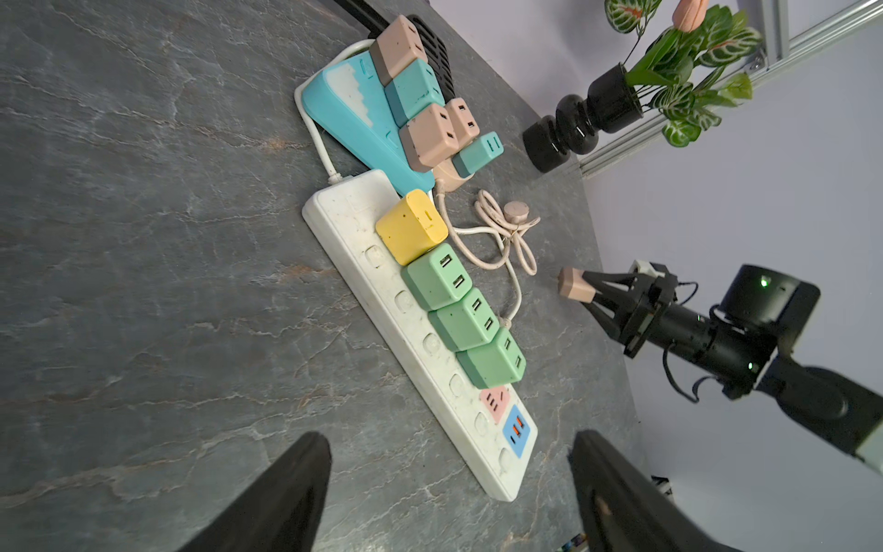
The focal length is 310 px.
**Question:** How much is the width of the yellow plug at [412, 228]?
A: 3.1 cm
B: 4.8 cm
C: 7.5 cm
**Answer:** B

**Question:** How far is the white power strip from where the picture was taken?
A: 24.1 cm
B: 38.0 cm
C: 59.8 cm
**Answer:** A

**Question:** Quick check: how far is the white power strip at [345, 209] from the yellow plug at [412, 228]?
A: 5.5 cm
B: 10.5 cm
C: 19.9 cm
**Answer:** A

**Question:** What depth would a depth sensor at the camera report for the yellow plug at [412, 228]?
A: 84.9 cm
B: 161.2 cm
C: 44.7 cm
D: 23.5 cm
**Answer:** D

